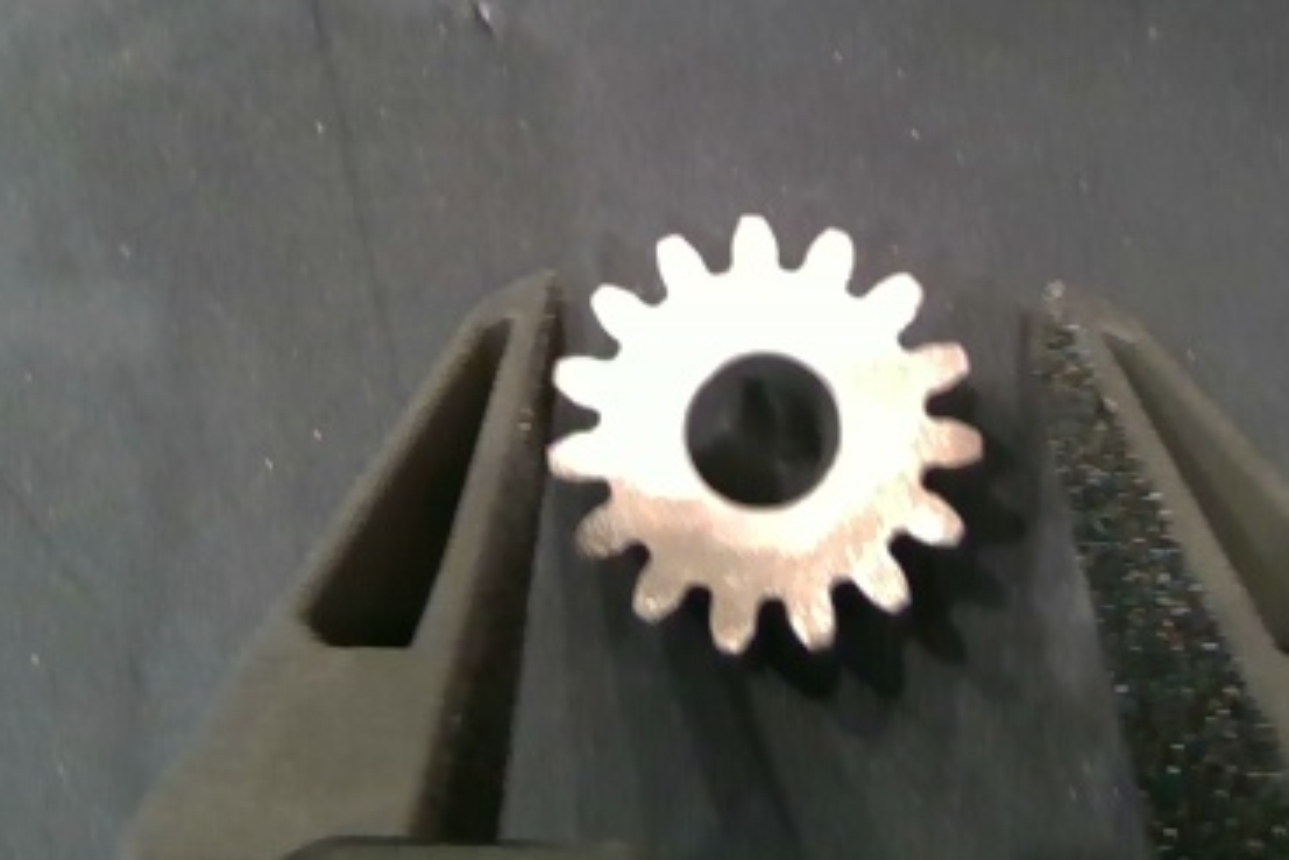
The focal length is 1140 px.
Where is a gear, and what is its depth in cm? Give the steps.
Position in the image: (759, 330)
Opposite edges: (571, 435), (979, 435)
Size in pixels = 979 - 571 = 408 px
Real size ≈ 3.9 cm
Depth = focal length * real size / size in pixels = 1140 * 3.9 / 408 = 10.9 cm
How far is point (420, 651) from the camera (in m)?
0.076
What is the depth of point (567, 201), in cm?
13.8
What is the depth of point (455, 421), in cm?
10.1
